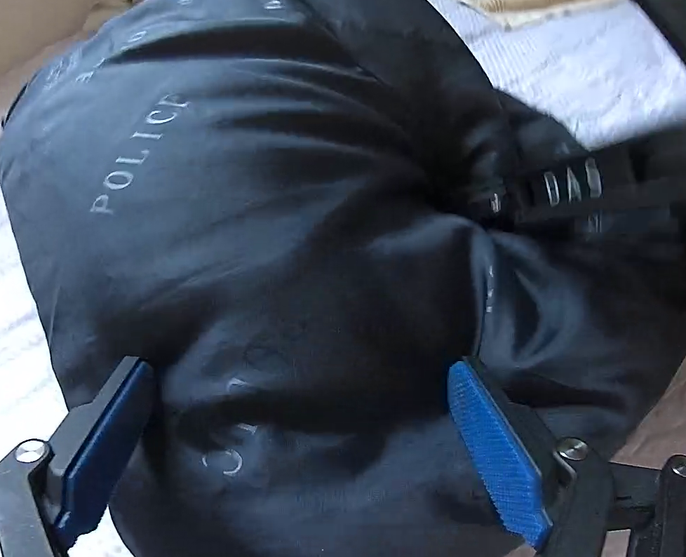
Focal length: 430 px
Operator: The surface at 566,447 is how far from the surface at 475,85? Report lengths in m. No need to be exact.
Robot: around 0.17 m
Operator: How far is the surface at 601,404 from me, looking through this camera? Report lengths in m. No need to be exact.
Robot: around 0.13 m
Operator: Is it the surface at 581,503 or the surface at 475,85 that's closer to the camera?
Robot: the surface at 581,503
Operator: How far is the surface at 566,447 from where the picture was taken? Report lengths in m. No need to be exact.
Robot: around 0.08 m
Operator: How far does the camera sit from the surface at 461,338? Report lengths in m. No need to be exact.
Robot: around 0.14 m
Operator: How far is the surface at 242,200 from where the picture was taken? Report lengths in m. No need to be exact.
Robot: around 0.14 m
Operator: the depth at the surface at 251,304? Report lengths in m. No need to be exact.
Robot: around 0.12 m
Operator: The surface at 601,404 is how far from the surface at 242,200? Report lengths in m. No need to be exact.
Robot: around 0.14 m
